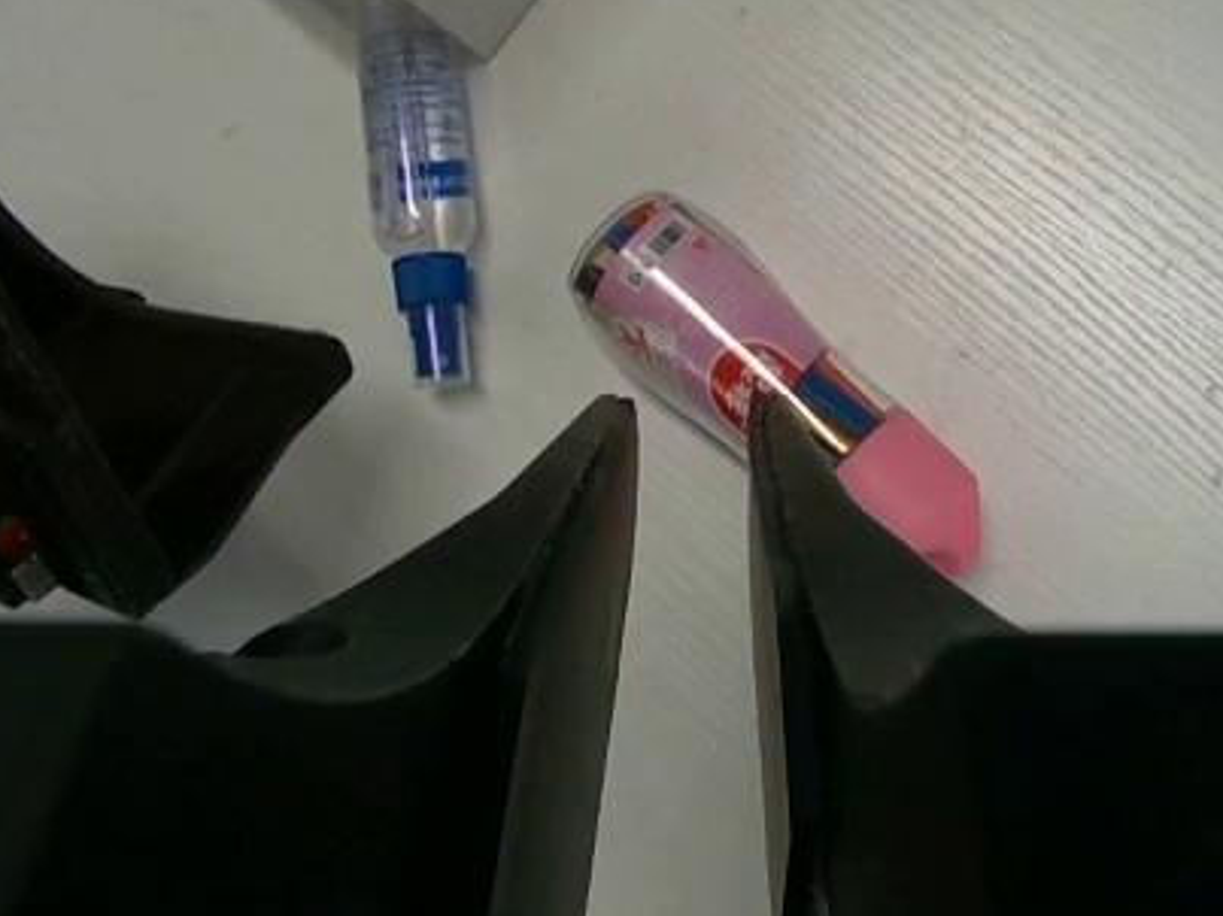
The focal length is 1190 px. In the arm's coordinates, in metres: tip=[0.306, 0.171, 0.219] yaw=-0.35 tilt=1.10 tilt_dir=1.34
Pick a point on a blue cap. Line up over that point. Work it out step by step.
Blue cap: pixel (432, 280)
Going straight down, the gripper lands at: (890, 487)
Offset right in the image ≈ -0.137 m
Offset up in the image ≈ 0.063 m
Image right, in the arm's axes = (cos(yaw), sin(yaw)) = (cos(-0.35), sin(-0.35)) = (0.939, -0.343)
Image up, in the arm's axes = (-sin(yaw), cos(yaw)) = (0.343, 0.939)
Move = offset right × image right + offset up × image up = -0.137 × (0.939, -0.343) + 0.063 × (0.343, 0.939) = (-0.107, 0.106) m
Target = tip + move = (0.306, 0.171) + (-0.107, 0.106) = (0.199, 0.277) m
Distance to move = √((-0.107)² + 0.106²) = 0.151 m
Lined up already (within 0.02 m)? 0.151 ≥ 0.02, so no
